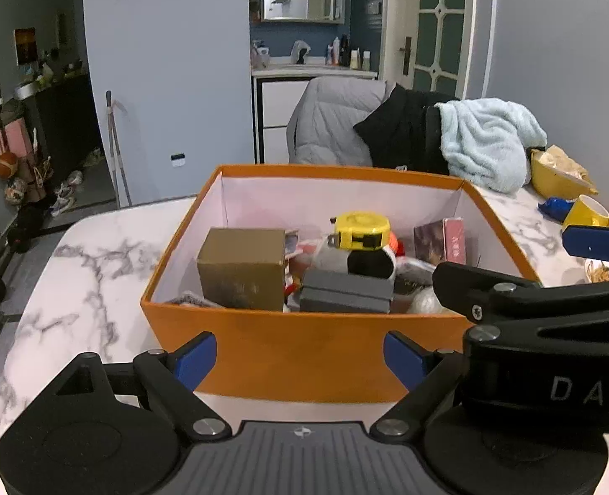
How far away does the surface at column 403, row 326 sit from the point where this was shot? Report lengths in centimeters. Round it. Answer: 17 centimeters.
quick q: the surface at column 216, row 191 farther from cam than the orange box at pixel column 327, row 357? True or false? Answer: True.
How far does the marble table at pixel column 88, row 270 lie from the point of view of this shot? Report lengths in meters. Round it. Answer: 0.37 meters.
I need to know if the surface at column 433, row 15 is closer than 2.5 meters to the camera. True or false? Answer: True.
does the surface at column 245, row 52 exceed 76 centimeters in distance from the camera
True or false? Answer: True.
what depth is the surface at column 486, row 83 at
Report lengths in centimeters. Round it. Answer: 94 centimeters.
